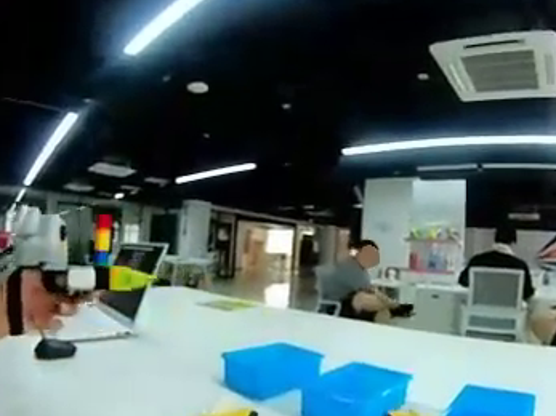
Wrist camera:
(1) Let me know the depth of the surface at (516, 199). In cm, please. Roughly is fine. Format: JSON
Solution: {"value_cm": 447}
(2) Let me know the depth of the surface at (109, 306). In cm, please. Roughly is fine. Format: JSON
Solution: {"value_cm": 95}
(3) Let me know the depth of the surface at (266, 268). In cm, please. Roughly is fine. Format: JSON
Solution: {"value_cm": 469}
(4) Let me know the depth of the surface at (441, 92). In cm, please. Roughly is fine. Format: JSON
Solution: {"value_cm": 282}
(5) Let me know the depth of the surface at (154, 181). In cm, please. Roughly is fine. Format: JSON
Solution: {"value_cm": 533}
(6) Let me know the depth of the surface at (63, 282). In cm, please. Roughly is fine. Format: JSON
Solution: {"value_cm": 33}
